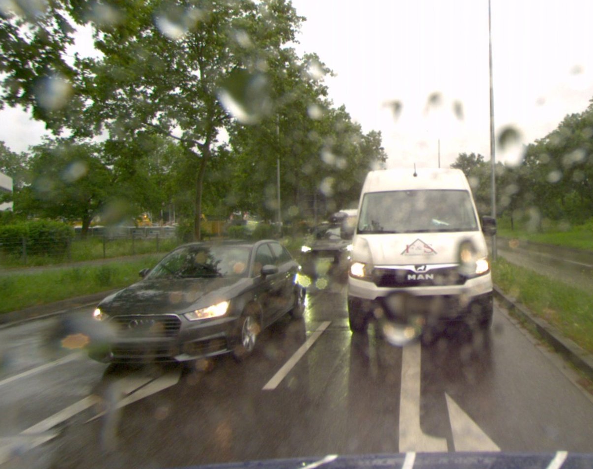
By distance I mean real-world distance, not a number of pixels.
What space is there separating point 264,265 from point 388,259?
1.94 meters

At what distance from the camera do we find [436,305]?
220 inches

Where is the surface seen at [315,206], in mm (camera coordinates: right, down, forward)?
(2249, -2641, 43386)

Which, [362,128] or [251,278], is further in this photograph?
[362,128]

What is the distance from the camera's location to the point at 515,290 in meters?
8.20

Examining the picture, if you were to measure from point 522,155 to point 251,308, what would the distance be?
46.4 m

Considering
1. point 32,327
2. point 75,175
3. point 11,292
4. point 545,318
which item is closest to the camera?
point 545,318

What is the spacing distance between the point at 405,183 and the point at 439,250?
197 cm

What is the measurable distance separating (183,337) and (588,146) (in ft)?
103

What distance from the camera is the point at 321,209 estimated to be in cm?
4315

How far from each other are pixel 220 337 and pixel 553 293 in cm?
603

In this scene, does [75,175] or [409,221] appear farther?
[75,175]

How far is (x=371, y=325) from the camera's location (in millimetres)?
5486

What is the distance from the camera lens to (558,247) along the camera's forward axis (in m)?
26.4

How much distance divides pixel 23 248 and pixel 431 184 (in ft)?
68.0

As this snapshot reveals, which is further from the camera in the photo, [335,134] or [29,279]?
[335,134]

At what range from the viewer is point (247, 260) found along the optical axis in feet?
21.0

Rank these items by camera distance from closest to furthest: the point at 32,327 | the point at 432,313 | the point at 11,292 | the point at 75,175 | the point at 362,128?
the point at 432,313 → the point at 32,327 → the point at 11,292 → the point at 75,175 → the point at 362,128

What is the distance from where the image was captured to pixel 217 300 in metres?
5.70

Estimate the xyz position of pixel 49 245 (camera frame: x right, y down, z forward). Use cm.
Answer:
(-1146, 52, 2591)

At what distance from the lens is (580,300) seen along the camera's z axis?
6.24 m

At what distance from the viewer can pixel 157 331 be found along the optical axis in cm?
508

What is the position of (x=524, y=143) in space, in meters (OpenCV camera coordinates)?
(24.62, -9.91, 43.83)
